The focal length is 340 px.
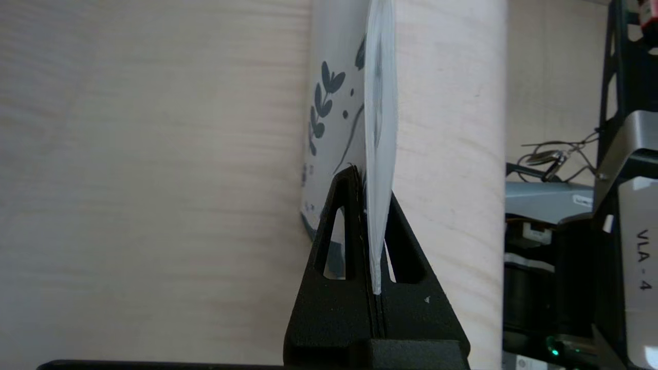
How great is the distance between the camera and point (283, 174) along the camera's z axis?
0.178 m

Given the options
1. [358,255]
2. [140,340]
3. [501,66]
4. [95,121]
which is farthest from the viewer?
[501,66]

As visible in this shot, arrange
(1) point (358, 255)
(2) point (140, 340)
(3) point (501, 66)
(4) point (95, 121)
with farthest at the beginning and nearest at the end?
(3) point (501, 66) > (4) point (95, 121) > (2) point (140, 340) > (1) point (358, 255)

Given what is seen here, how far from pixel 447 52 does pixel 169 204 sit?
0.185 meters

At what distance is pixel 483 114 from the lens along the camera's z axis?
19.7cm

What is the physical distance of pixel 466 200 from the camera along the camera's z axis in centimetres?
17.9

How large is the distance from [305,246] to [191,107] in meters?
0.100

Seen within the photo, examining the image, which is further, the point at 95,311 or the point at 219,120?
the point at 219,120

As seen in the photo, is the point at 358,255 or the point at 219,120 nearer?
the point at 358,255

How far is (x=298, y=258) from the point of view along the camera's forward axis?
16.4 centimetres

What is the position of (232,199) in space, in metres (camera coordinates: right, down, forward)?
(-0.048, 0.006, 0.171)

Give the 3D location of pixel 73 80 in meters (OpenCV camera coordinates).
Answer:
(-0.140, -0.060, 0.186)

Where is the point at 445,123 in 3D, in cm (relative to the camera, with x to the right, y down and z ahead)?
(6.9, -3.8, 19.3)

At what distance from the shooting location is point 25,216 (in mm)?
161

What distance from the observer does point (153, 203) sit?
0.167 meters

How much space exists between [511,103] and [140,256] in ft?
3.950

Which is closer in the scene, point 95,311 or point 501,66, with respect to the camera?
point 95,311

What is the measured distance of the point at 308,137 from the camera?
0.184m

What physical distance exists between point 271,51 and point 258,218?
0.341 ft

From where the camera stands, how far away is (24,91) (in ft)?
0.595

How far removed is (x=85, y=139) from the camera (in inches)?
6.91

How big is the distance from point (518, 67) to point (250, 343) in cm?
129.1

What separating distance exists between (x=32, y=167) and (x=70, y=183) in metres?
0.021
